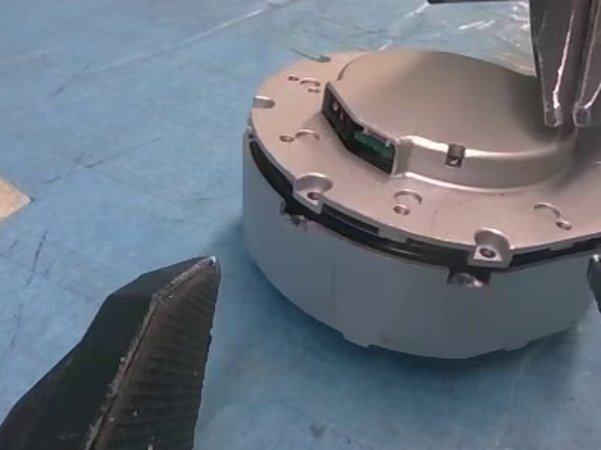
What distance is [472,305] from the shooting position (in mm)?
119

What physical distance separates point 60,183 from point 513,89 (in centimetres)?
13.3

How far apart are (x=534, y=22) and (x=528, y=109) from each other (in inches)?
0.80

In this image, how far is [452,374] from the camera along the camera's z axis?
0.136m

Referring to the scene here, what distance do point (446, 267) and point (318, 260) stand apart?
0.087 feet

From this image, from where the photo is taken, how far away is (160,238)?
0.553 ft

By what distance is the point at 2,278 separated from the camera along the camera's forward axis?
0.156m

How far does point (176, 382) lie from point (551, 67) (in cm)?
10.1

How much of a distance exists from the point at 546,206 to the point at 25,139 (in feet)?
0.547

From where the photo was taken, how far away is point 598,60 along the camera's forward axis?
0.123 meters

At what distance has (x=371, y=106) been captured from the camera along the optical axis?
136 mm

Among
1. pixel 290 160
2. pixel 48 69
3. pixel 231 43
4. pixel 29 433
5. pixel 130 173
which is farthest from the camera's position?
pixel 231 43

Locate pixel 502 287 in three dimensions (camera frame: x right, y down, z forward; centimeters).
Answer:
(4.0, 1.3, 11.8)

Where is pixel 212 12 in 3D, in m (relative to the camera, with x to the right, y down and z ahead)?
(-0.044, -0.106, 0.305)

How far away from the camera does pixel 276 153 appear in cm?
12.8

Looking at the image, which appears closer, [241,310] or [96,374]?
[96,374]

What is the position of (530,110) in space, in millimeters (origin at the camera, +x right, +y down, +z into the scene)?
(55, -27, 140)

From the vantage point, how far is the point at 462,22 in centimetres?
31.8

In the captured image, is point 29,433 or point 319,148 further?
point 319,148

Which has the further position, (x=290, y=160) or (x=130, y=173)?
(x=130, y=173)

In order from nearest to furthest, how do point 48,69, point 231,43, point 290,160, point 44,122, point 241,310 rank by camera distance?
1. point 290,160
2. point 241,310
3. point 44,122
4. point 48,69
5. point 231,43

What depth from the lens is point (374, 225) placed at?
0.376ft
